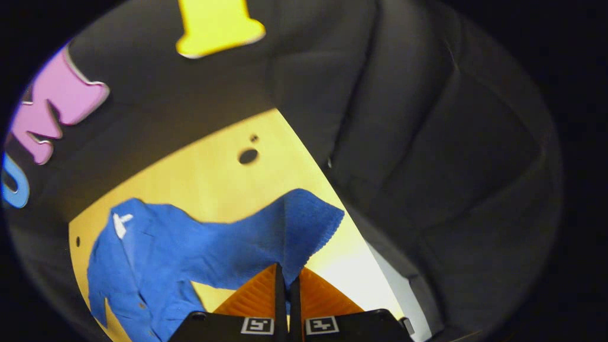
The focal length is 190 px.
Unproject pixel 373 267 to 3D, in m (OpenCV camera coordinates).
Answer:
(0.135, 0.194, 0.288)

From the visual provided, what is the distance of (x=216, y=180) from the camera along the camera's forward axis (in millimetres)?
409

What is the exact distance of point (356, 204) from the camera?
974 millimetres

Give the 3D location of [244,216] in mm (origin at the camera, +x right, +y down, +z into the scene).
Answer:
(-120, 105, 359)

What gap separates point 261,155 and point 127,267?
1.642ft

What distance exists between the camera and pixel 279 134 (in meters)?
0.477

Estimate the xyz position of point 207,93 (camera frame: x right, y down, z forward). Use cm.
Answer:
(-20.7, -20.6, 35.6)

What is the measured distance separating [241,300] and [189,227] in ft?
1.088

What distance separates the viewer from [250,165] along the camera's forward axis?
0.427 meters

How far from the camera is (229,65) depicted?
313mm

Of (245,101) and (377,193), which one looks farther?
(377,193)

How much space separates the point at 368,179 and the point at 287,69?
24.89 inches

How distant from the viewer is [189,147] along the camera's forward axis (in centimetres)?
47.5

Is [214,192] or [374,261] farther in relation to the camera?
[214,192]

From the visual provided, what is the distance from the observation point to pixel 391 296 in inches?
9.85

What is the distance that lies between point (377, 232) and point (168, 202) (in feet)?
3.027

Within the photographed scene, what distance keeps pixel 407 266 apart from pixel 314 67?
104.3 centimetres

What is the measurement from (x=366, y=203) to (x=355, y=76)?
2.245 ft

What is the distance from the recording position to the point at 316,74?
17.70 inches

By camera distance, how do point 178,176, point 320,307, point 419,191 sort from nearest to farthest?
point 320,307
point 178,176
point 419,191

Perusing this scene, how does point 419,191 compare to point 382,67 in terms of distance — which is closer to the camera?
point 382,67

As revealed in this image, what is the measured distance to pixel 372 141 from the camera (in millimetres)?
672

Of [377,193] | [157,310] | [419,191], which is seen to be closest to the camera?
[157,310]
